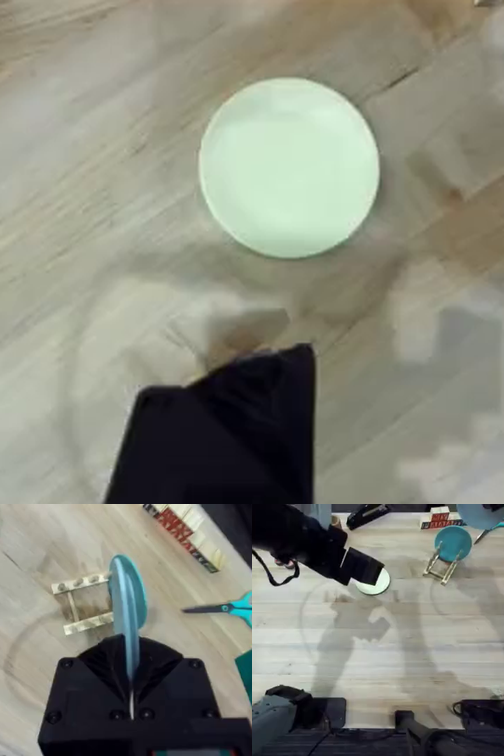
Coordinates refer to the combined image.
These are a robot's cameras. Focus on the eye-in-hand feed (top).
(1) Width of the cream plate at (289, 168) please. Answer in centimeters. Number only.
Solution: 11.6
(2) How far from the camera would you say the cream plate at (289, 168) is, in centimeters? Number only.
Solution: 41.0
